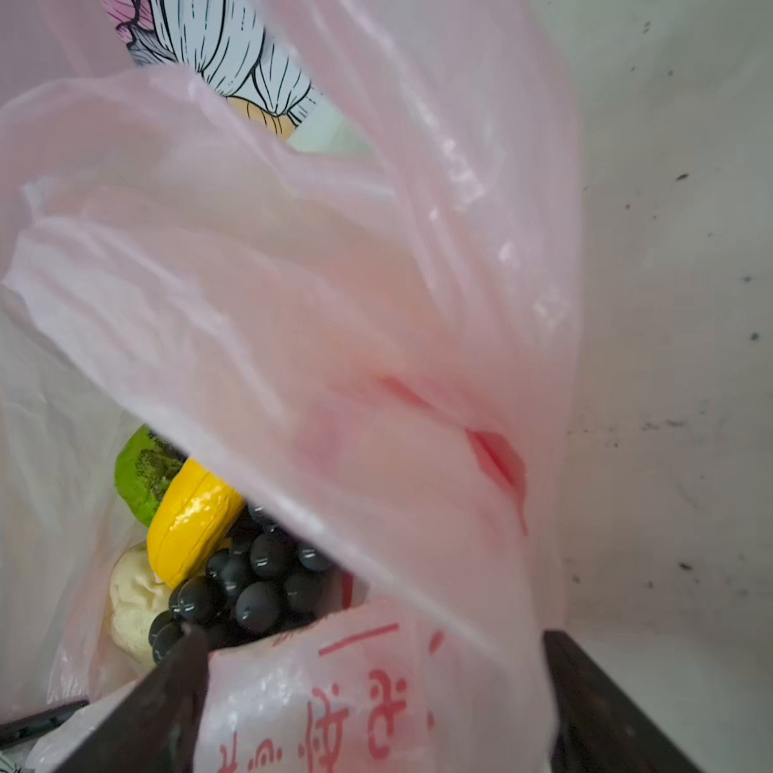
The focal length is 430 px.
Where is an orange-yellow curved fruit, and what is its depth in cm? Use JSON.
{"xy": [198, 511], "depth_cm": 19.0}
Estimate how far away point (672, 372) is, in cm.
12.2
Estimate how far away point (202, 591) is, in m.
0.190
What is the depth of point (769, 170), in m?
0.116
